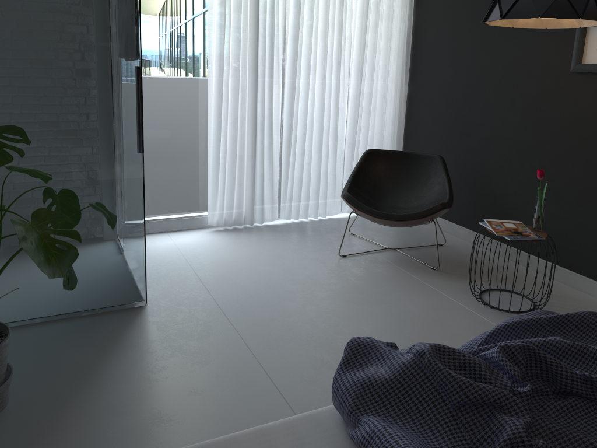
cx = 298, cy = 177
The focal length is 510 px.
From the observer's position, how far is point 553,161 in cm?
334

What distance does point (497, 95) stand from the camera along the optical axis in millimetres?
3726

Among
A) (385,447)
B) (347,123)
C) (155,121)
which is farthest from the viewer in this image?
(347,123)

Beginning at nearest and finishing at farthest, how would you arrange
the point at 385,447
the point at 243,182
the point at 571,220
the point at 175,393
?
the point at 385,447 → the point at 175,393 → the point at 571,220 → the point at 243,182

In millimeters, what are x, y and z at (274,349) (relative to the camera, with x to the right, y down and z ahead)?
(-113, 804, 2414)

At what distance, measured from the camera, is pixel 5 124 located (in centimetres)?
233

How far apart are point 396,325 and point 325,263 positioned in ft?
2.95

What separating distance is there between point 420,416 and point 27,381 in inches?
67.3

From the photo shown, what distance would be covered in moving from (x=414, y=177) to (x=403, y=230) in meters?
0.55

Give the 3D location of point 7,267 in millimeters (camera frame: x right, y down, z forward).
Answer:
(-1389, 427, 2462)

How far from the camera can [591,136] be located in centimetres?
310

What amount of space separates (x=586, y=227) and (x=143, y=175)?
104 inches

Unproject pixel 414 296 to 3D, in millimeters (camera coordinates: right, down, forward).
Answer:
(685, 699, 3050)

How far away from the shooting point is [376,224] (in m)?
4.43

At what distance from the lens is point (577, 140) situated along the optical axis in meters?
3.18

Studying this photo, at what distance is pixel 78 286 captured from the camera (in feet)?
8.61

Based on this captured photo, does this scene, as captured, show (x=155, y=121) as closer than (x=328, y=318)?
No

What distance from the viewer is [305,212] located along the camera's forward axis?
443 centimetres

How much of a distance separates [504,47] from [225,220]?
246cm

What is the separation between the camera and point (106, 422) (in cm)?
188

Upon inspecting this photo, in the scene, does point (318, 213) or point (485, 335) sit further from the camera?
point (318, 213)

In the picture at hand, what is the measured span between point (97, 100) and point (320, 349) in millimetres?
1599

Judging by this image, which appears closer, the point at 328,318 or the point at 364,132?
the point at 328,318
